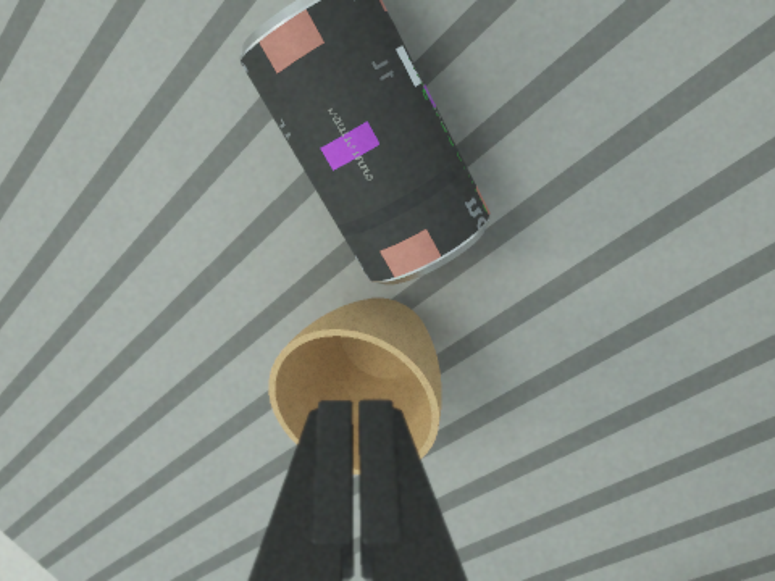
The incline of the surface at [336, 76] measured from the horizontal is 21 deg.
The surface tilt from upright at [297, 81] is 85 deg.
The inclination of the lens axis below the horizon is 60 deg.
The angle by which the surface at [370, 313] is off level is 78 deg.
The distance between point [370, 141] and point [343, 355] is 160 millimetres.
